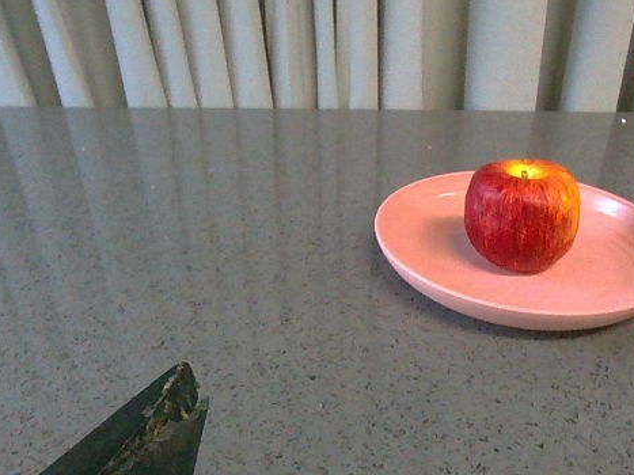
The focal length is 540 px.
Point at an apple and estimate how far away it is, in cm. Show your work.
Location: (521, 208)
Endpoints: (464, 215), (579, 215)
Size in the image = 579 − 464 = 115 px
Physical size ≈ 6.7 cm
Distance from the camera = focal length × physical size ÷ size in the image = 540 × 6.7 ÷ 115 = 31.5 cm
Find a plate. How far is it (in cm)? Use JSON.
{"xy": [625, 262], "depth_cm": 35.4}
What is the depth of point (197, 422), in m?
0.101
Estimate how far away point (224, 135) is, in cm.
61.5
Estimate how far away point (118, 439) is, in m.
0.076
